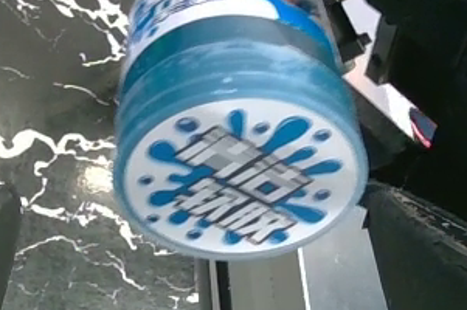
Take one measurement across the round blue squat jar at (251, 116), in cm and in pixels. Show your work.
True size ~ 6.0 cm
Endpoints: (119, 98), (359, 132)
Size in the image = sqrt((359 - 119)**2 + (132 - 98)**2) = 242 px
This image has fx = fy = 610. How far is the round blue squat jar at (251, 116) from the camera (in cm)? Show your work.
Distance from the camera = focal length * true size / size in the image = 610 * 6.0 / 242 = 15.1 cm
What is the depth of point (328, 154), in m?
0.14
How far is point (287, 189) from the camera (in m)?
0.15
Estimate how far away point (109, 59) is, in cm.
51.0
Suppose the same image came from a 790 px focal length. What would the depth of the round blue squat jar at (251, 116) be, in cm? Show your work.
Distance from the camera = focal length * true size / size in the image = 790 * 6.0 / 242 = 19.6 cm
